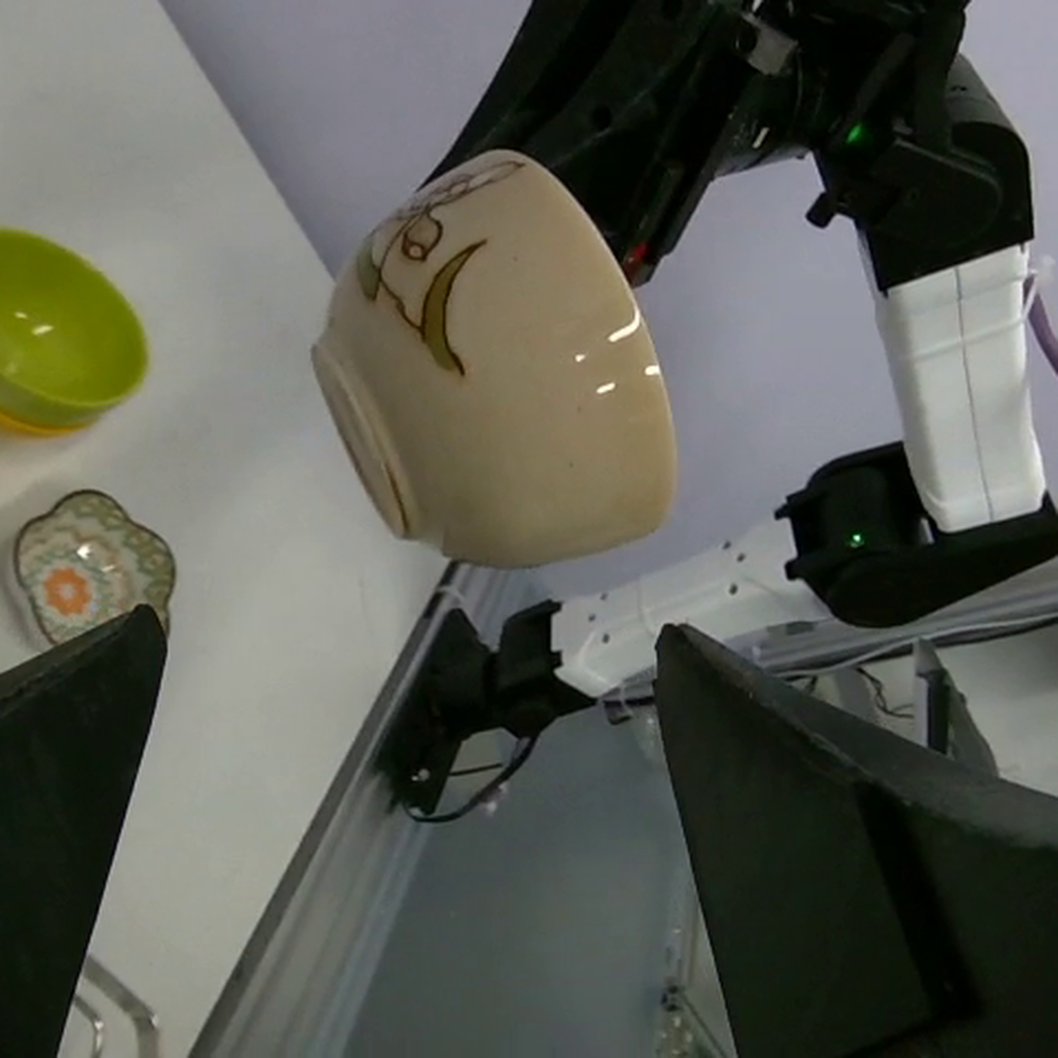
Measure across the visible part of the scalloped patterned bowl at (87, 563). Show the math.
Real size ≈ 8.6 cm
Edges: (14, 572), (172, 555)
Size in pixels = √((172 − 14)² + (572 − 555)²) = 159 px
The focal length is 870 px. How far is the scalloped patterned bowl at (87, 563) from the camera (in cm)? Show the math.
Depth = focal length × real size ÷ size in pixels = 870 × 8.6 ÷ 159 = 47.1 cm
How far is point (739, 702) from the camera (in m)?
0.107
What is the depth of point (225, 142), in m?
0.756
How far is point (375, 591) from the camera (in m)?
0.735
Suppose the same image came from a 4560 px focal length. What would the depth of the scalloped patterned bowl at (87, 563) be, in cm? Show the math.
Depth = focal length × real size ÷ size in pixels = 4560 × 8.6 ÷ 159 = 246.6 cm
